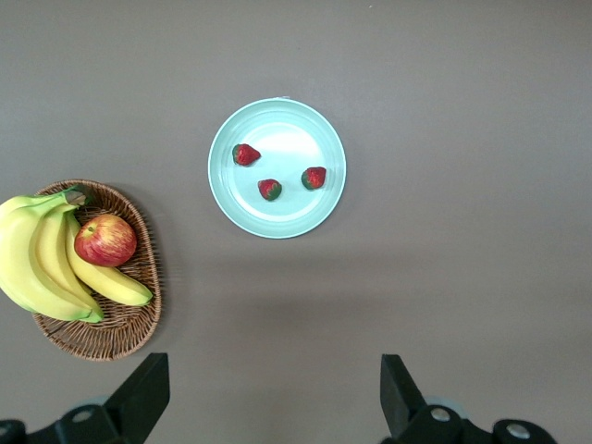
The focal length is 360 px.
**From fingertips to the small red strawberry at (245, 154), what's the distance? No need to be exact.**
39 centimeters

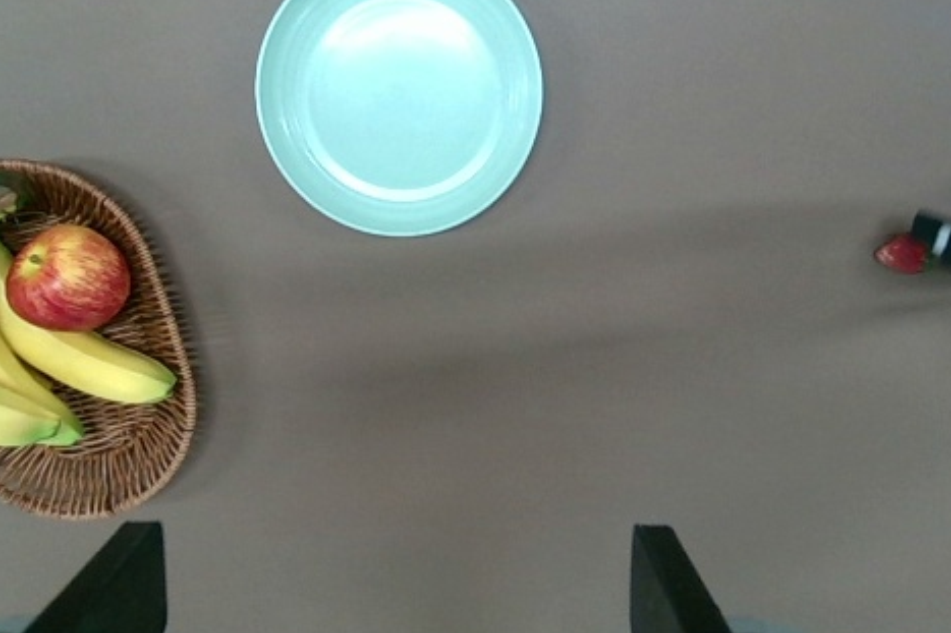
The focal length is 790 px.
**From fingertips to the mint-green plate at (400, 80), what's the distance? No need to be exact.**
43 centimeters

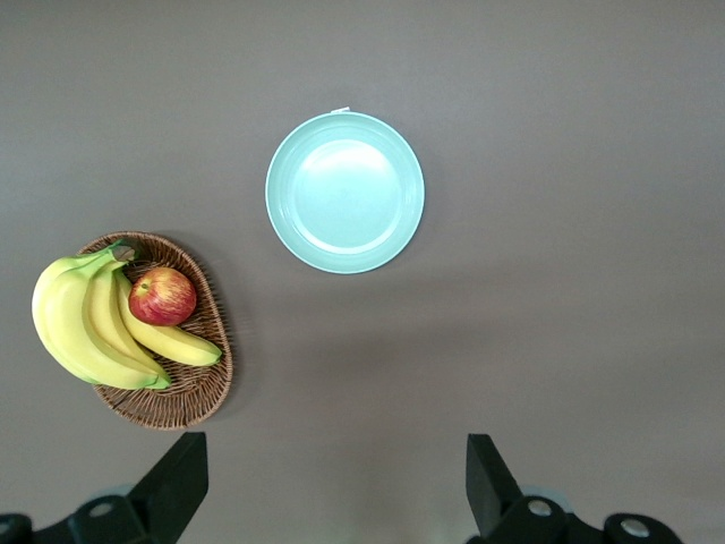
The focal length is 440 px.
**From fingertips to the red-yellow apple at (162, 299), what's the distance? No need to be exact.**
44 centimeters

